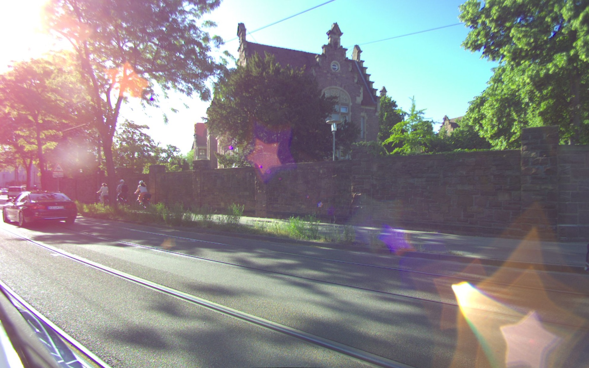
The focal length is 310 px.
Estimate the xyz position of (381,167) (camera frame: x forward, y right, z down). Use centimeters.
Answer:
(1015, 304, -50)

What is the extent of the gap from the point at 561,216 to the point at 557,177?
922mm

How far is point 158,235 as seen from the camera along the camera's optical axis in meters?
10.5

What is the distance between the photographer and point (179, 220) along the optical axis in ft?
37.6

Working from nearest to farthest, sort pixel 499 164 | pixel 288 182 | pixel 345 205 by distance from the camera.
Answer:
pixel 499 164 < pixel 345 205 < pixel 288 182

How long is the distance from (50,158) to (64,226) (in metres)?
28.7

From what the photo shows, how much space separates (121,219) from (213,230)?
674 cm

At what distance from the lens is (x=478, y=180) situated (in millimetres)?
8417

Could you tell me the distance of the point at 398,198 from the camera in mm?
9842

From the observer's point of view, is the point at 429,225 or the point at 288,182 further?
the point at 288,182

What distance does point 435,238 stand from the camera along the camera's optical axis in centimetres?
797

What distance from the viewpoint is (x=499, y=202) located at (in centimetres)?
815

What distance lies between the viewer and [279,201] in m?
12.9

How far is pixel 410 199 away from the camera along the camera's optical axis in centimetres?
958

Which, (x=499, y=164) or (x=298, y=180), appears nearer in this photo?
(x=499, y=164)

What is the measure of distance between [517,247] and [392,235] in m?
2.82

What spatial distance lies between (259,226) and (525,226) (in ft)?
23.6

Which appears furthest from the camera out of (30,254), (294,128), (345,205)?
(294,128)

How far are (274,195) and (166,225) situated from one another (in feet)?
14.6

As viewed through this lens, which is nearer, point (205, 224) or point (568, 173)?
point (568, 173)

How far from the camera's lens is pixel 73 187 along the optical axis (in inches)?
1118

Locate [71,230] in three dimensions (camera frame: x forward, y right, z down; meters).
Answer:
(11.60, -8.30, 1.76)

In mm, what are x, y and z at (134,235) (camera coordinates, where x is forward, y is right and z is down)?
(10191, -5169, 1721)
